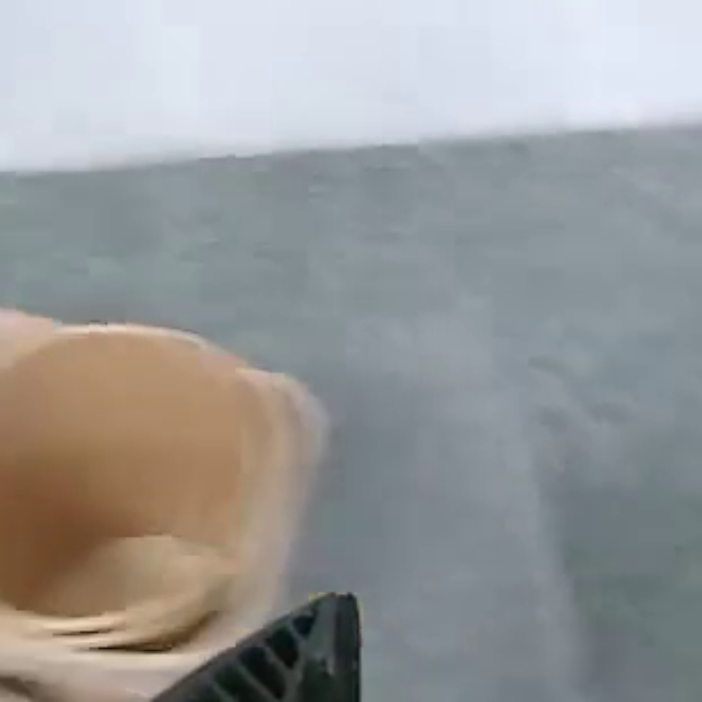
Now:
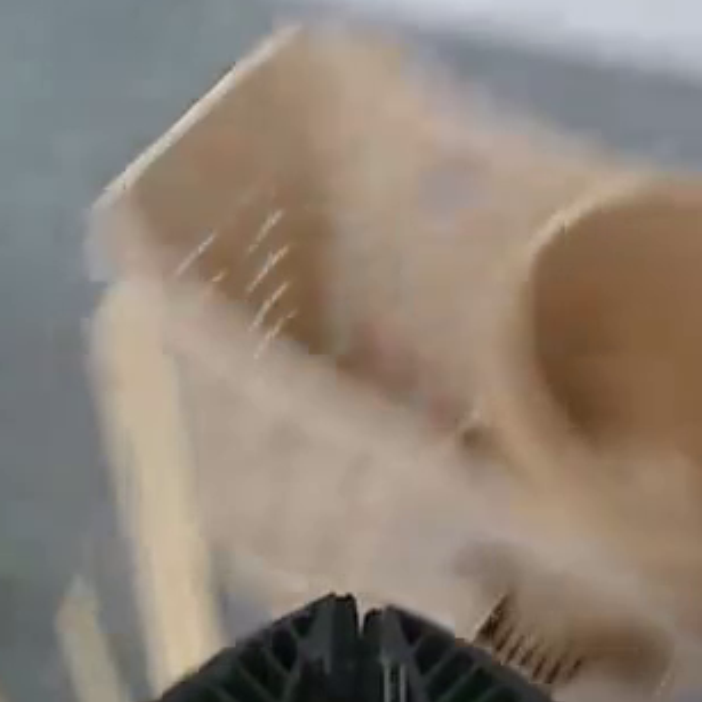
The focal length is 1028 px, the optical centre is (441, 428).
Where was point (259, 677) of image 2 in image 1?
on the gripper
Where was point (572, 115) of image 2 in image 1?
[100, 236]
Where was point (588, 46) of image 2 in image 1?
[99, 172]
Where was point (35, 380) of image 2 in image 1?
out of view
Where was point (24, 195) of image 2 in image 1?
out of view
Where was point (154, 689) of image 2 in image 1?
out of view
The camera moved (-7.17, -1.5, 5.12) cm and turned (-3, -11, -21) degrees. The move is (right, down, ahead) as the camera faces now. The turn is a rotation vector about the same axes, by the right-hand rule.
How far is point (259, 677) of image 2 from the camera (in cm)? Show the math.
Match in image 1: it moves with the camera, so can't triangulate
Depth by eye ~ 11.3 cm
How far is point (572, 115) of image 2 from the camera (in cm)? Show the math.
Match in image 1: (100, 236)
Lens distortion: small
Corrected for the turn = (100, 236) rotated by (3, 11, 21) degrees = (399, 116)
Disparity in x = 399 - 572 = -173 px
Pixels from centre = 399 - 441 = -42 px
Depth = (focal length * move right - pixels from centre * move ahead) / disparity = (1028 * (-7.17) - (-42) * 5.12) / (-173) = (-7370.76 - (-215.04)) / (-173) = -7155.72 / (-173) = 41.4 cm
